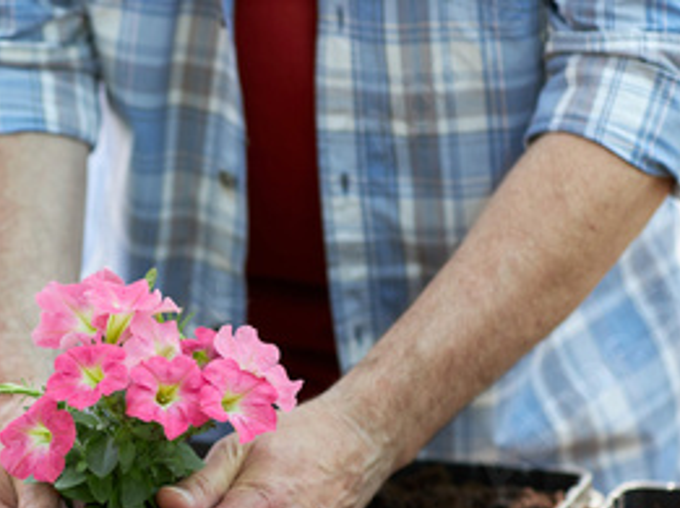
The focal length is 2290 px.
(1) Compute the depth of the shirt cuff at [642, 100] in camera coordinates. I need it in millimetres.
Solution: 1533mm
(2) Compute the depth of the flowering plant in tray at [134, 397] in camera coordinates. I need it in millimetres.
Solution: 1312mm
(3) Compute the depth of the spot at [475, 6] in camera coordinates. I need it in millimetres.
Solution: 1623mm
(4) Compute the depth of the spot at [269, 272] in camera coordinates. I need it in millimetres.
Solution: 1805mm
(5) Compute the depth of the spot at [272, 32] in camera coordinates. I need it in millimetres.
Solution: 1707mm
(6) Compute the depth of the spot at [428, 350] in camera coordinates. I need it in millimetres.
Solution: 1498mm
